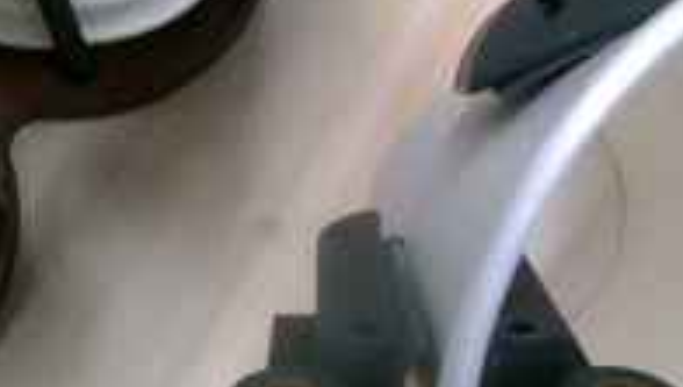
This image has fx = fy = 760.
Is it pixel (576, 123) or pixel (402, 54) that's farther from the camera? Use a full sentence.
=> Of the pair pixel (576, 123) and pixel (402, 54), the one farther out is pixel (402, 54).
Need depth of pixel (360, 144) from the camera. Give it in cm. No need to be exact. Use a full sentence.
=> Pixel (360, 144) sits 20 centimeters from the camera.
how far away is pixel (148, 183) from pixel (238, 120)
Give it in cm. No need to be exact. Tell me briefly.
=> Straight-line distance, pixel (238, 120) to pixel (148, 183): 3 centimeters.
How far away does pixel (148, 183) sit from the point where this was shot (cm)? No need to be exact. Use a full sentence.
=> Pixel (148, 183) has a depth from the camera of 19 centimeters.
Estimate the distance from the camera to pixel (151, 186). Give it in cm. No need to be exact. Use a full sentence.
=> Pixel (151, 186) appears at a camera distance of 19 centimeters.
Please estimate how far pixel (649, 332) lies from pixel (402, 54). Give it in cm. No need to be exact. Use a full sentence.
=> The distance from pixel (649, 332) to pixel (402, 54) is 10 centimeters.
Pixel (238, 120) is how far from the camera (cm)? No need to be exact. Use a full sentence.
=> Pixel (238, 120) sits 20 centimeters from the camera.
